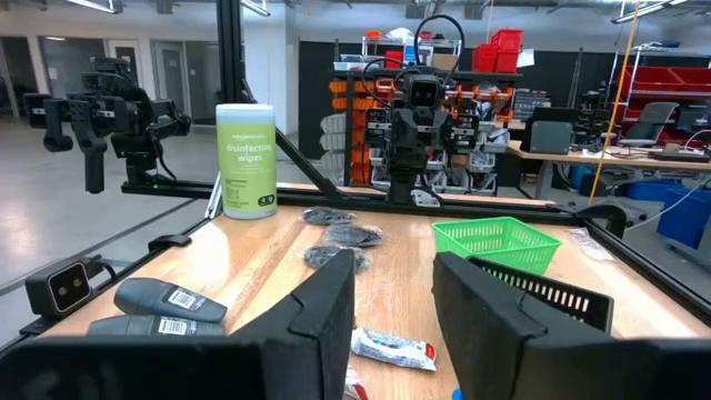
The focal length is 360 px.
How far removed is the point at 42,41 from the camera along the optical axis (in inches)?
172.71

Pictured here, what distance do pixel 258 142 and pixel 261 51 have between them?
462.6cm

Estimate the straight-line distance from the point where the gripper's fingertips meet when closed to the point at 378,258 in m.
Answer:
0.449

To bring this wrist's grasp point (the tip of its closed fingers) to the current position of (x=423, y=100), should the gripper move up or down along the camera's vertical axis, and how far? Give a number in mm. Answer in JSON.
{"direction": "up", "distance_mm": 185}

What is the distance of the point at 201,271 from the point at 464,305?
1.577ft

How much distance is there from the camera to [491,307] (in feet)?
0.221

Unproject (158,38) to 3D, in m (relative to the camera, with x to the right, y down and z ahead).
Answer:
(-2.523, -2.085, 4.519)

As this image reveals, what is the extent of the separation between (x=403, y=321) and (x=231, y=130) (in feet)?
1.448

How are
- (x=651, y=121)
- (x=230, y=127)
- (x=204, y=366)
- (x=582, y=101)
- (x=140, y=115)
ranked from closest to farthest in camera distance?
1. (x=204, y=366)
2. (x=230, y=127)
3. (x=140, y=115)
4. (x=651, y=121)
5. (x=582, y=101)

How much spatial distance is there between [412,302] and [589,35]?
5210 mm

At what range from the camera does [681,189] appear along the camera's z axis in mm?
2915

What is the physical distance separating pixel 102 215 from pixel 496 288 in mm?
3492

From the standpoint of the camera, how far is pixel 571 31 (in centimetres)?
432.3

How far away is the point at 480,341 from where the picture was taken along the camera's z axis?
2.81 inches

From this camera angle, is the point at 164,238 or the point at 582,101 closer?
the point at 164,238

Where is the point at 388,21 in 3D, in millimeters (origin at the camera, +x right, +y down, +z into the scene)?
(392, -2286, 4524)

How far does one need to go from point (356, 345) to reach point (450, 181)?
2.212 metres

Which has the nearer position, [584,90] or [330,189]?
[330,189]

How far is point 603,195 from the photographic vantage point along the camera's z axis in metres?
3.399

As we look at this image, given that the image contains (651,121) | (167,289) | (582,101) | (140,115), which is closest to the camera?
(167,289)

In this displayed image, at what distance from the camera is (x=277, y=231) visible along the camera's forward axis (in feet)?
2.085

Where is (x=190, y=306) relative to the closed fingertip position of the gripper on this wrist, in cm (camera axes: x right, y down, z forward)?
(-18.3, 8.9, 26.2)

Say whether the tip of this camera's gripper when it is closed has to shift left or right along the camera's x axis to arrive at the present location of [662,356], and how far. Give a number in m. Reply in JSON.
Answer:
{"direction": "right", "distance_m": 0.018}

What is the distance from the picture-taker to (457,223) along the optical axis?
0.563 m

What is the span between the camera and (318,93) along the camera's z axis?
3.929 metres

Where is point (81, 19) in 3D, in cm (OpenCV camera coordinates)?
(-342.0, -227.4, 441.4)

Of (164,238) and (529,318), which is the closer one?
(529,318)
